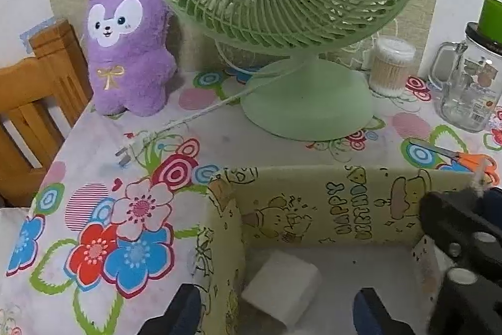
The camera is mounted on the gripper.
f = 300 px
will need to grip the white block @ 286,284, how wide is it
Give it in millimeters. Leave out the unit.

43

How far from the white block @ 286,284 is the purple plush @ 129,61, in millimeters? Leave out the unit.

323

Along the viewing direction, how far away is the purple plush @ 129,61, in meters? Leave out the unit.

0.315

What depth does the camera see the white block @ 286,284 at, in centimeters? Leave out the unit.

21.0

